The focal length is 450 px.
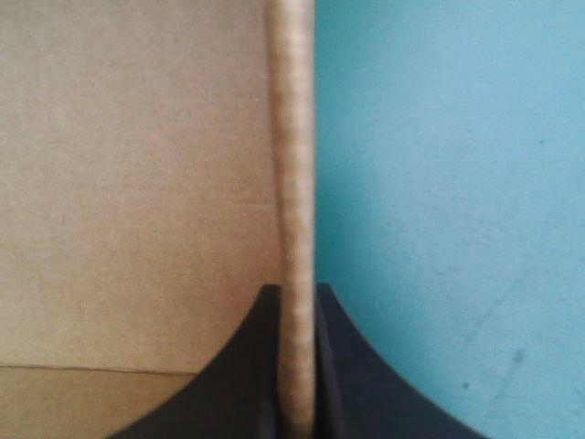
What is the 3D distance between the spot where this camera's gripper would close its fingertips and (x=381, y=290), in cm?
20.6

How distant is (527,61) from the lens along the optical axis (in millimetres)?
327

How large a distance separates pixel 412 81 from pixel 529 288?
16.5cm

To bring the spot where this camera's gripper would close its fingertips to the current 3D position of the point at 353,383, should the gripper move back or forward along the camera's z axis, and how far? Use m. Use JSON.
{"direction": "back", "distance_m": 0.048}

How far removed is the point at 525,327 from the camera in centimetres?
29.7

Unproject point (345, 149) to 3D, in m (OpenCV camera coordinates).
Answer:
(0.041, -0.037, 0.339)

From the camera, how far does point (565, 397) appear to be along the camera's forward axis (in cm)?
28.7

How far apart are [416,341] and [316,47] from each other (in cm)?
23.1

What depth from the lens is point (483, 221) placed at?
0.313m

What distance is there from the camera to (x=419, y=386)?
30.2 centimetres

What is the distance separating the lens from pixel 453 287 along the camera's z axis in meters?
0.309

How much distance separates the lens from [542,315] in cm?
29.7

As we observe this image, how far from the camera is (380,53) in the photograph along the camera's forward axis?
0.347m

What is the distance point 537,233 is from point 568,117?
0.277 ft

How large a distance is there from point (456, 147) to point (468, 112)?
27 millimetres

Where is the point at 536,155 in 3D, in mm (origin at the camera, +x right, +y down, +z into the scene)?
(169, -30, 314)

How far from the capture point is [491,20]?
33.7cm

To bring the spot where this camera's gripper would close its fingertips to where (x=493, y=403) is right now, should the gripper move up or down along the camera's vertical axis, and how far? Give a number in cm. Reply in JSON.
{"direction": "down", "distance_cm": 10.0}

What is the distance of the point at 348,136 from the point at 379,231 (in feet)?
0.246

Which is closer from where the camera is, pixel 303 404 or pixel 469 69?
pixel 303 404

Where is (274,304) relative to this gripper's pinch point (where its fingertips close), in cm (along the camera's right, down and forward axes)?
(-0.5, -0.8, -1.8)

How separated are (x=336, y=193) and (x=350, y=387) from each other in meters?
0.264

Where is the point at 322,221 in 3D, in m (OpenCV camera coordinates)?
(0.023, 0.017, 0.332)

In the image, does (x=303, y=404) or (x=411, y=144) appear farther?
(x=411, y=144)
